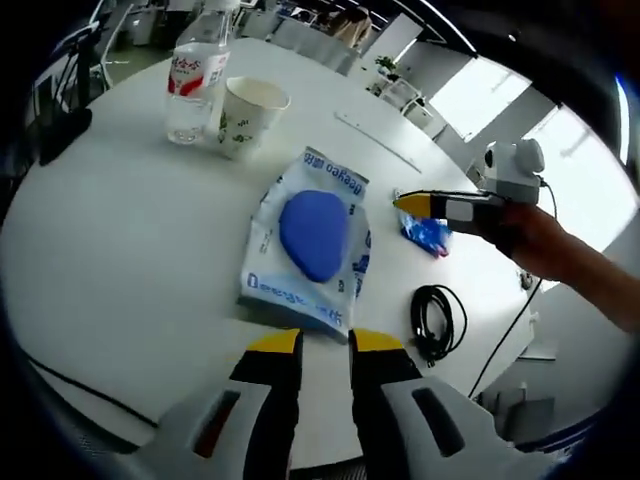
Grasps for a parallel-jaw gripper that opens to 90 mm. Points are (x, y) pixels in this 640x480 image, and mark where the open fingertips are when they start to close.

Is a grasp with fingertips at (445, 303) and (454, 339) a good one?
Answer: No

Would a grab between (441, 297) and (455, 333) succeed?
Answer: No

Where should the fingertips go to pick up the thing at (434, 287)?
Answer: [[440, 334], [447, 360]]

